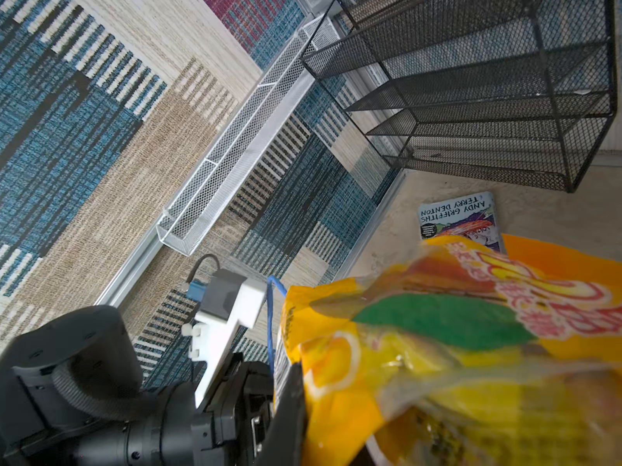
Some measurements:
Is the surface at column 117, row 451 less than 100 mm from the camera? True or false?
False
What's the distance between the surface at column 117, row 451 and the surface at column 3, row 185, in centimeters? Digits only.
40.8
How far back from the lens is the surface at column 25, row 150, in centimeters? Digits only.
37.6
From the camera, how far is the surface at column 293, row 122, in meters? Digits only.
0.571
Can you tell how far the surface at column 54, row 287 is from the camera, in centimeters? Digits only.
43.3
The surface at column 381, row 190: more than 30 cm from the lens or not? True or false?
True
